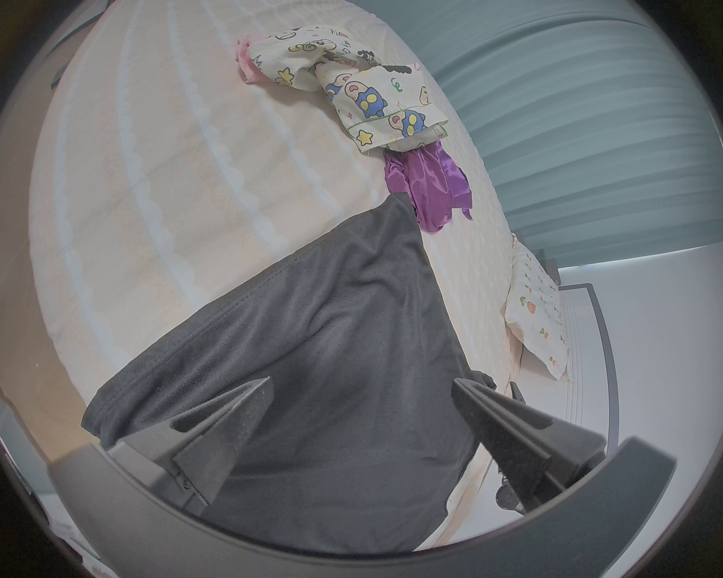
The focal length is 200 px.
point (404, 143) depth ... 0.24 metres
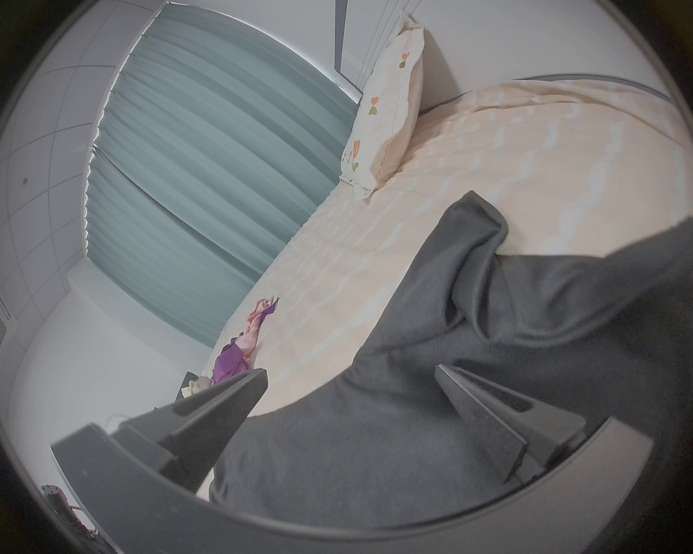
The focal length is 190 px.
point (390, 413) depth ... 0.10 metres
